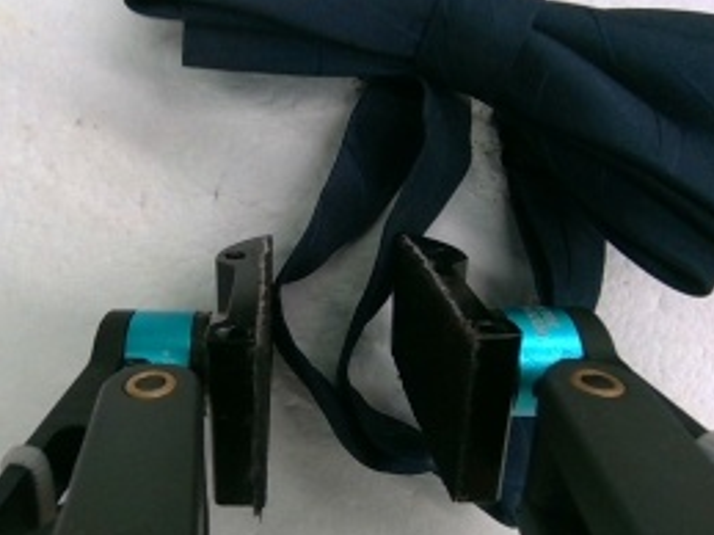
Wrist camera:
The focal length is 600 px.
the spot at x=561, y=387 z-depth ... 7 centimeters
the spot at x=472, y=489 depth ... 8 centimeters
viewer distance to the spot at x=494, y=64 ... 11 centimeters
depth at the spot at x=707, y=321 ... 13 centimeters
